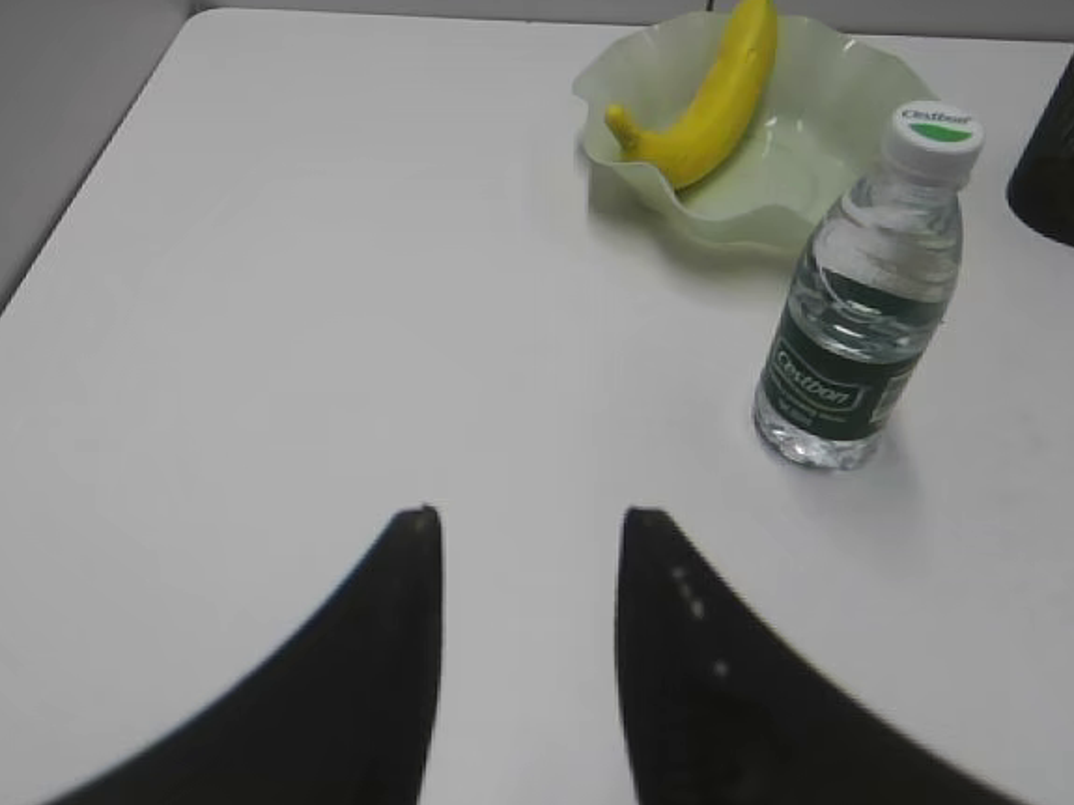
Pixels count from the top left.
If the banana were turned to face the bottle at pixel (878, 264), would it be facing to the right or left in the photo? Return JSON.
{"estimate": "right"}
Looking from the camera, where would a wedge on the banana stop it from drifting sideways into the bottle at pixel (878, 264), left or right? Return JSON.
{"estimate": "right"}
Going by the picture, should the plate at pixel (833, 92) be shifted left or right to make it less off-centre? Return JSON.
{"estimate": "left"}
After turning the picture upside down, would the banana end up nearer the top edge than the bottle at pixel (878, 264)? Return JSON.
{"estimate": "no"}
